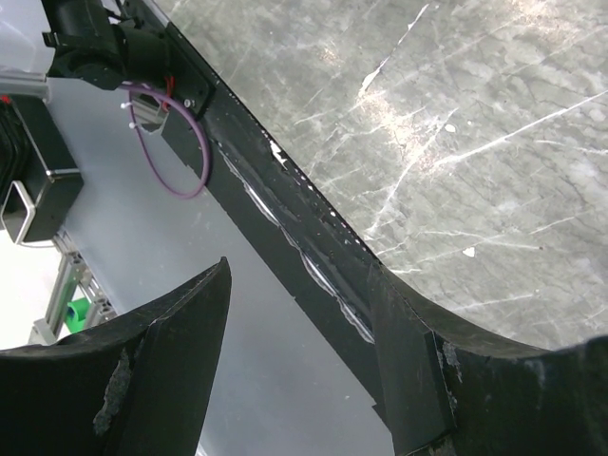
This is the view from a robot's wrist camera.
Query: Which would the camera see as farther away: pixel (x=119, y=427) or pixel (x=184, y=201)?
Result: Pixel (x=184, y=201) is farther.
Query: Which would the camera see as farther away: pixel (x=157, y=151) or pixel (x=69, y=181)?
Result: Pixel (x=69, y=181) is farther.
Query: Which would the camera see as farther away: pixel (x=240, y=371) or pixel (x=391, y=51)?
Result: Pixel (x=240, y=371) is farther.
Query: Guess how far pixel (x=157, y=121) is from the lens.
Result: Roughly 518 millimeters.
